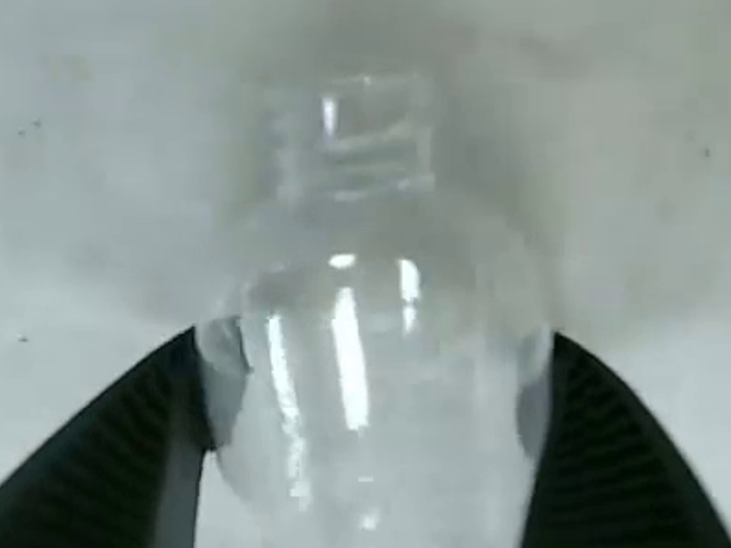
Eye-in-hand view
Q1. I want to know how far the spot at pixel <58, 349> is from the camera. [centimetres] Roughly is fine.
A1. 13 centimetres

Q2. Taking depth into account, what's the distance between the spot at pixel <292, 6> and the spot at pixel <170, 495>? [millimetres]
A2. 64 millimetres

